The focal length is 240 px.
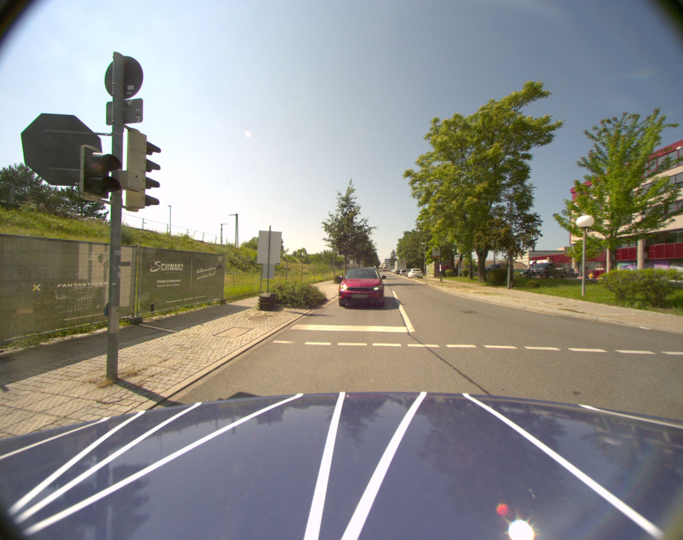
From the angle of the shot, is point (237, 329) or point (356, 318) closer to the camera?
point (237, 329)

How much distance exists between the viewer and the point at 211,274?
8739mm

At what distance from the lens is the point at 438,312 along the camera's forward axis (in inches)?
346

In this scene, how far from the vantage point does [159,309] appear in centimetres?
680

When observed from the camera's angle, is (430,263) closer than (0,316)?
No

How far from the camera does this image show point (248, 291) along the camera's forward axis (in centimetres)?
1195

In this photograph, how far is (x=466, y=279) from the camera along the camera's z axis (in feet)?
84.2

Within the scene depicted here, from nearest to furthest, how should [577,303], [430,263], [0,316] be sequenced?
[0,316] → [577,303] → [430,263]

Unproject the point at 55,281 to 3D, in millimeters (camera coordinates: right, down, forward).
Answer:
(-5445, 174, 4548)

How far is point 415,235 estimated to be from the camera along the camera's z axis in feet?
179

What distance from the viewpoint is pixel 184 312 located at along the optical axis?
26.4 feet

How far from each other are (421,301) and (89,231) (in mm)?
27086

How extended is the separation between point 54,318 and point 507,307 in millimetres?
12879

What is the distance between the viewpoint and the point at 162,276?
22.1 feet

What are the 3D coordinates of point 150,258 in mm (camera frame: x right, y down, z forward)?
(-5081, -388, 6344)

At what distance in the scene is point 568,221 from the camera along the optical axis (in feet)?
41.0

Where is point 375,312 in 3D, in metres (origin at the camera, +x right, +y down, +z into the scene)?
(1.19, 1.47, 8.82)

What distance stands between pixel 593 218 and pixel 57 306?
729 inches

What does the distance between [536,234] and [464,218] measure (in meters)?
7.41

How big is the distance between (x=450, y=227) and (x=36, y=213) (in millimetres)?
31776

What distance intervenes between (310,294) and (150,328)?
5.25 meters

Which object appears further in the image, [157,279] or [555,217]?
[555,217]

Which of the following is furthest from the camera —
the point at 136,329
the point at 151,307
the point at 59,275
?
the point at 151,307
